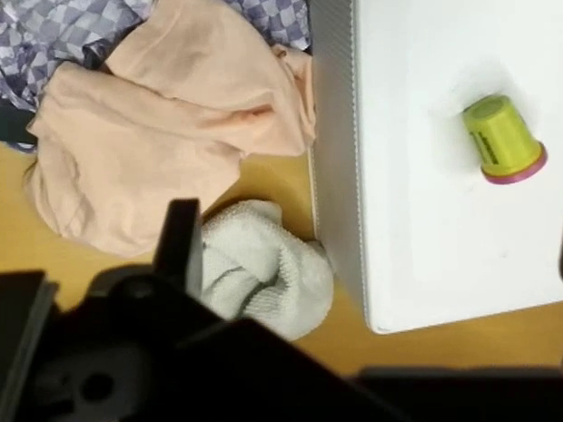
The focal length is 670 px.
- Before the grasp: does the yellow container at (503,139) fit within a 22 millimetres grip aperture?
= No
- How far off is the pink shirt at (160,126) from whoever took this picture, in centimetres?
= 55.4
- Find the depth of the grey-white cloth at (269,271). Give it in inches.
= 26.8
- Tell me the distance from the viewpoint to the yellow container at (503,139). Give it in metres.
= 0.485
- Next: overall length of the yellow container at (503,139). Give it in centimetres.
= 6.8
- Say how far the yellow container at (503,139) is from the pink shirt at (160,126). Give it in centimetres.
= 27.0
